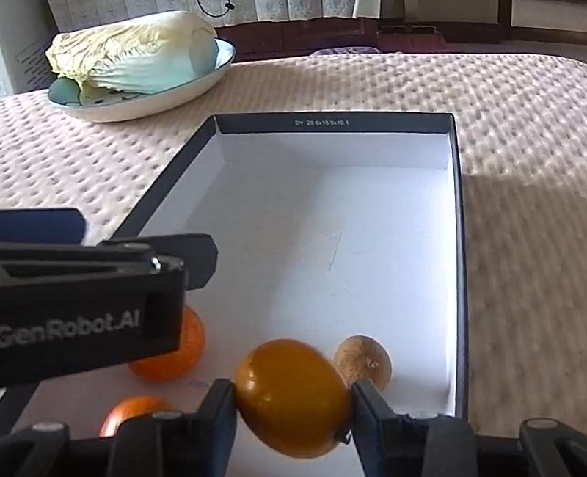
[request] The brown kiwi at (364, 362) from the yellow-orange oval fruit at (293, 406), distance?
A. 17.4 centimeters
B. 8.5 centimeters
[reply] B.
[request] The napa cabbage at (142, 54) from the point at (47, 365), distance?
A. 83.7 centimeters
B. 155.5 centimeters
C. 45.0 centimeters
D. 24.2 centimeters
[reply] C.
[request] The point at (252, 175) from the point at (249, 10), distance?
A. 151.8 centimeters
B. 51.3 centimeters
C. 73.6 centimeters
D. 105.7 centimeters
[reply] A.
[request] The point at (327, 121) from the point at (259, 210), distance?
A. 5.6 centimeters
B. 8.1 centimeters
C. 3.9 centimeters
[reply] B.
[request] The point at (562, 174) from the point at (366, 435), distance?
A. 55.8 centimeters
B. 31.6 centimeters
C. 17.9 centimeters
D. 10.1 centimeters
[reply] B.
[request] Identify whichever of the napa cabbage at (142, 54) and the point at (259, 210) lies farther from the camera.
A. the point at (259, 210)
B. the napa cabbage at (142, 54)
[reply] B.
